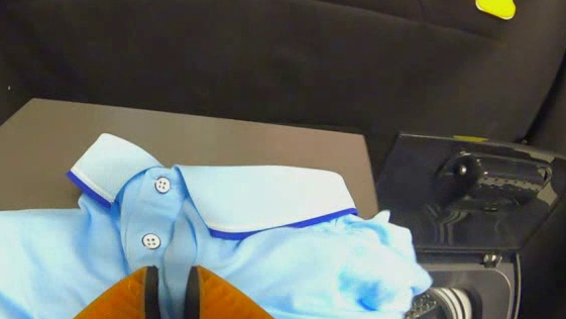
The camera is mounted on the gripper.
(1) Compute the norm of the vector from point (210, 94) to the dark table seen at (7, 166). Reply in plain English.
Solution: The 3D distance between point (210, 94) and the dark table seen at (7, 166) comes to 58.3 cm.
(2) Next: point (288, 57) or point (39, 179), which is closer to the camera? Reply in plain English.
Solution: Checking point (288, 57) against point (39, 179), the one with less depth is point (39, 179).
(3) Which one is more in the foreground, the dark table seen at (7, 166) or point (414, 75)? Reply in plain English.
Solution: The dark table seen at (7, 166) and point (414, 75) differ in depth, and the closer of them is the dark table seen at (7, 166).
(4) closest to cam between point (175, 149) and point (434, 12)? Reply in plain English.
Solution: Depth-wise, of point (175, 149) and point (434, 12), the nearer is point (175, 149).
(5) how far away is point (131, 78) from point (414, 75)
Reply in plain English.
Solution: Between point (414, 75) and point (131, 78), the distance is 70.1 cm.
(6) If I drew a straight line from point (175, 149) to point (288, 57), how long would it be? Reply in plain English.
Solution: Point (288, 57) lies at a distance from point (175, 149) of about 53.0 cm.
